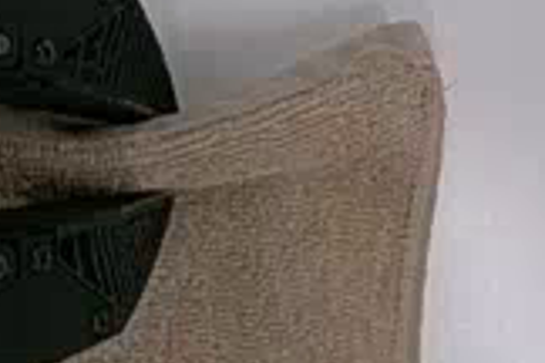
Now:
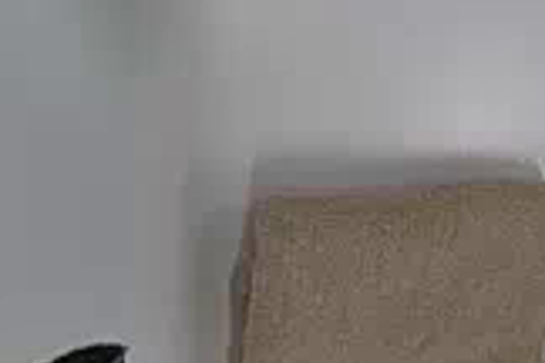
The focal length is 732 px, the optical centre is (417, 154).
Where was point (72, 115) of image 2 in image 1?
out of view
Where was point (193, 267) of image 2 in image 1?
out of view
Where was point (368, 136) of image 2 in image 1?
out of view
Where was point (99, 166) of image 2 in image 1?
out of view
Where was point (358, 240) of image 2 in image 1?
out of view
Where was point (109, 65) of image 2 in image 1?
out of view
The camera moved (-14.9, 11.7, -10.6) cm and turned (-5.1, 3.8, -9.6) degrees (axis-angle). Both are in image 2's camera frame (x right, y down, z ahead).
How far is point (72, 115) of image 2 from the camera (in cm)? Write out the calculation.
In image 1: out of view, so can't triangulate
Depth ≈ 24.3 cm
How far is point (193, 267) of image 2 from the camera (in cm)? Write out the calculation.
In image 1: out of view, so can't triangulate
Depth ≈ 28.5 cm
